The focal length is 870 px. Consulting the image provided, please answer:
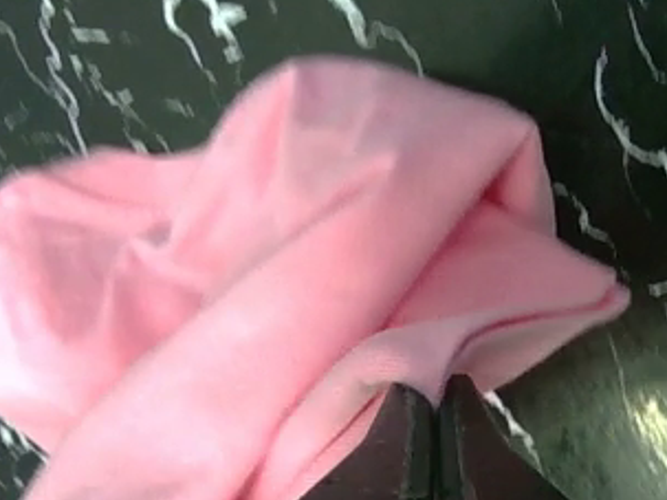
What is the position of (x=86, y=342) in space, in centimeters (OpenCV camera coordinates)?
(-7.3, 2.8, 26.8)

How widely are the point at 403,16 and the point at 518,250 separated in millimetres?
76

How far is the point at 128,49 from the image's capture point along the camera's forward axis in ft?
0.97

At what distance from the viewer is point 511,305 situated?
180 millimetres

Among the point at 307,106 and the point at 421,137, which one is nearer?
the point at 421,137

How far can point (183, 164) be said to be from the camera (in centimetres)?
27.8

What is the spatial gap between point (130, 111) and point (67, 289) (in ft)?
0.21

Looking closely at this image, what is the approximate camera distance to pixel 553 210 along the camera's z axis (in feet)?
0.67

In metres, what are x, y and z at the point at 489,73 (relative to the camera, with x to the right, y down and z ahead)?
(0.040, -0.044, 0.216)

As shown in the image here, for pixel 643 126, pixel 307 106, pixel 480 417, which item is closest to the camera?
pixel 480 417

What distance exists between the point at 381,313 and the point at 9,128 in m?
0.21

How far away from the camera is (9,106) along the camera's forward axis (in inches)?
13.29

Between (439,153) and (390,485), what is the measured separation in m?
0.11

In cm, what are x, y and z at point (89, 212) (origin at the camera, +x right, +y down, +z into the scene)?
(-7.6, -1.1, 28.3)

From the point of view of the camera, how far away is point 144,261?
265 millimetres

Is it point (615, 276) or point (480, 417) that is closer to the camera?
point (480, 417)

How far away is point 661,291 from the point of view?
195 mm

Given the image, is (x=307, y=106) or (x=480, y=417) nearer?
(x=480, y=417)

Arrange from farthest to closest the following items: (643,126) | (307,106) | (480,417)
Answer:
1. (307,106)
2. (643,126)
3. (480,417)

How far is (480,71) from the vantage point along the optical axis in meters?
0.22

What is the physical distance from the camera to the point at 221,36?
27.0cm

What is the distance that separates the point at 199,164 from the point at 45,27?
0.10 m

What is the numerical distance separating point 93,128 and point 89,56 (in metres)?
0.02
